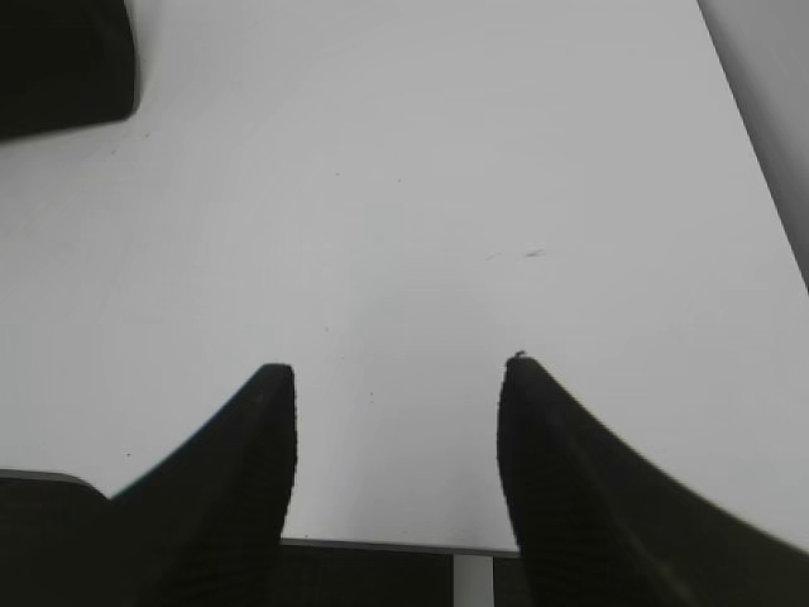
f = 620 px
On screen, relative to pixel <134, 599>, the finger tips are higher.
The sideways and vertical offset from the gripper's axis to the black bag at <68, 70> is 17.8 cm left and 3.6 cm up.
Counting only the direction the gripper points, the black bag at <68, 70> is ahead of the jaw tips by 26.6 cm.
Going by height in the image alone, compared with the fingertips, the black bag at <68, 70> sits higher.
